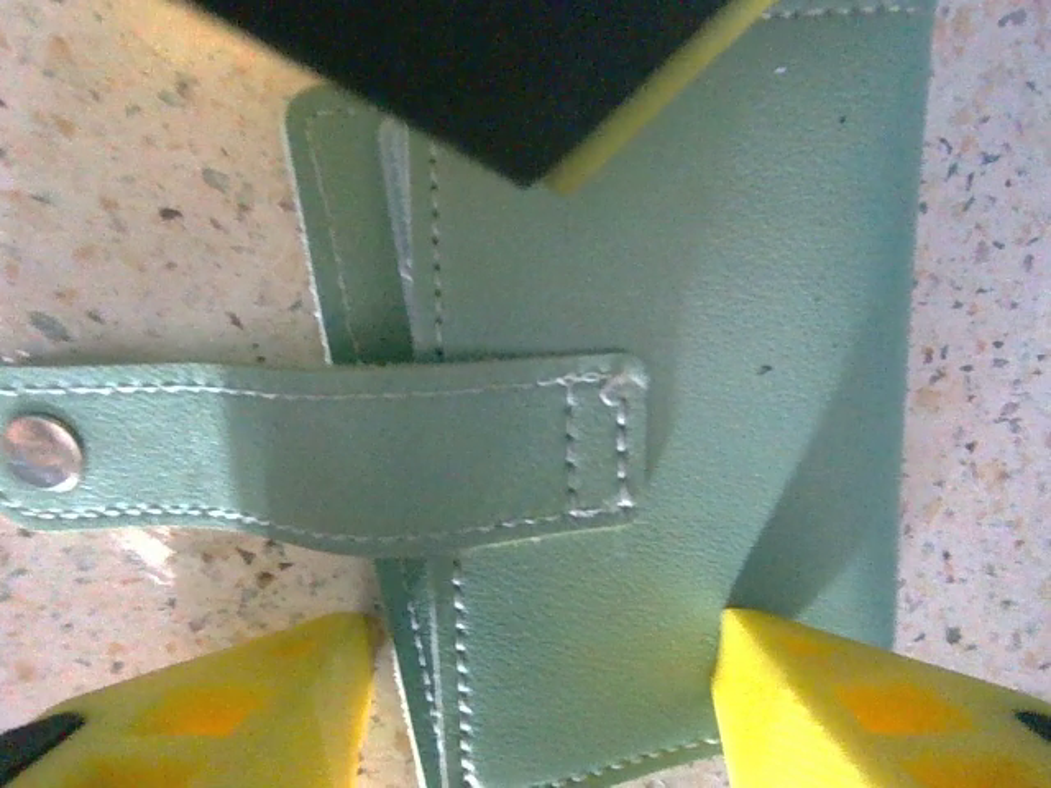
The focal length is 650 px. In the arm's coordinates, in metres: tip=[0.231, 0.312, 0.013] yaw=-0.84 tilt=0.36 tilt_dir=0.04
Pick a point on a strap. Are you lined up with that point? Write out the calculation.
Strap: pixel (329, 452)
Going straight down, the gripper lands at: (537, 639)
Error right in the picture ≈ -0.027 m
Error up in the picture ≈ 0.032 m
Picture right, in the arm's axes = (cos(yaw), sin(yaw)) = (cos(-0.84), sin(-0.84)) = (0.667, -0.745)
Picture up, in the arm's axes = (-sin(yaw), cos(yaw)) = (0.745, 0.667)
Move = error right × picture right + error up × picture up = -0.027 × (0.667, -0.745) + 0.032 × (0.745, 0.667) = (0.006, 0.041) m
Target = tip + move = (0.231, 0.312) + (0.006, 0.041) = (0.237, 0.353) m
Distance to move = √(0.006² + 0.041²) = 0.041 m
Lined up (within 0.02 m)? 0.041 ≥ 0.02, so no
